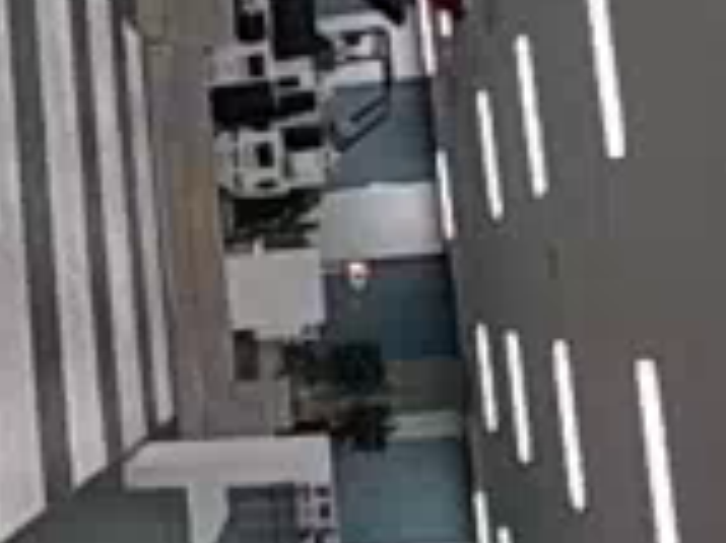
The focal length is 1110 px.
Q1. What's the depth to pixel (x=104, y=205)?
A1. ~16.1 feet

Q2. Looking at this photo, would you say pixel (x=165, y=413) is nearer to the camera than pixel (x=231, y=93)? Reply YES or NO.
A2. YES

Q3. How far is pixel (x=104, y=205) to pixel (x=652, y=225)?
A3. ~9.5 feet

